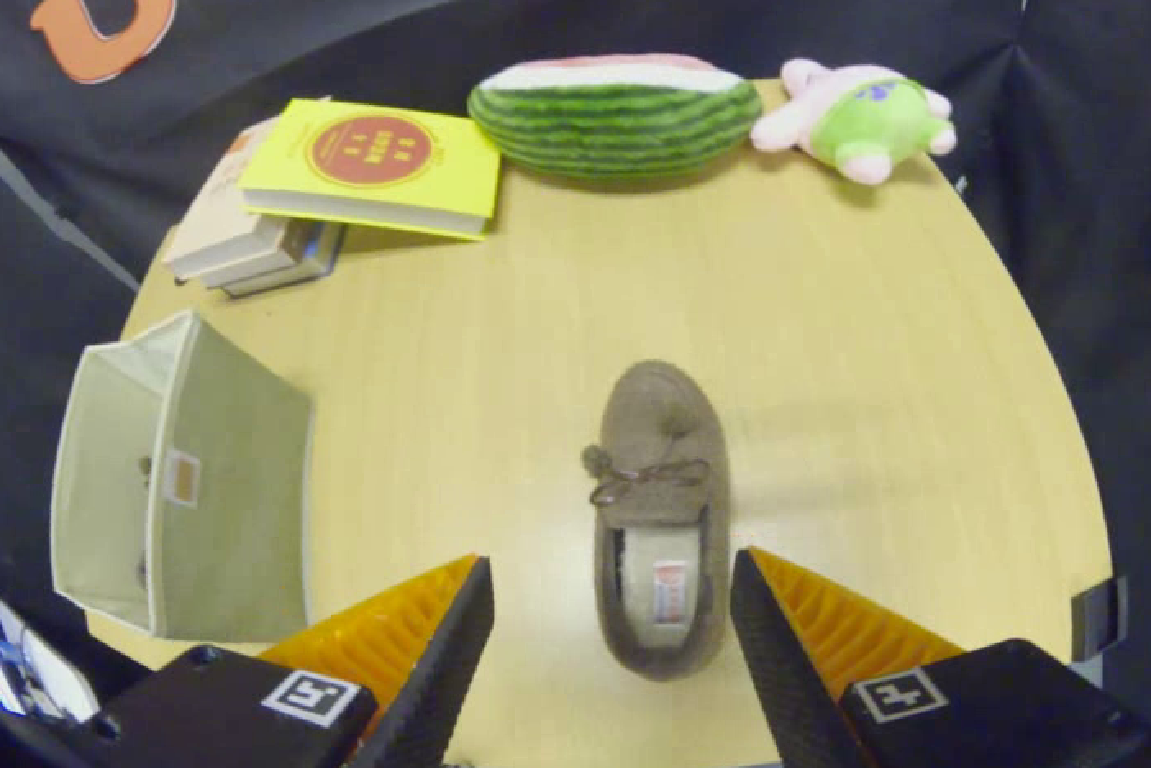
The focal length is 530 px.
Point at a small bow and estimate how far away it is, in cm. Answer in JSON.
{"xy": [671, 471], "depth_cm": 29.2}
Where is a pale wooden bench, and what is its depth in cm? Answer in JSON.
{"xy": [856, 307], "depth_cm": 39.7}
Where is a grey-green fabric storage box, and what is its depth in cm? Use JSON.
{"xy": [184, 496], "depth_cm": 25.8}
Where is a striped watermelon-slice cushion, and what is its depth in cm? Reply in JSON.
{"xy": [614, 120], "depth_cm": 43.1}
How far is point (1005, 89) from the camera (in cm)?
58.4
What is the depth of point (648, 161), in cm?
46.9
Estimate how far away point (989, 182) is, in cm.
72.6
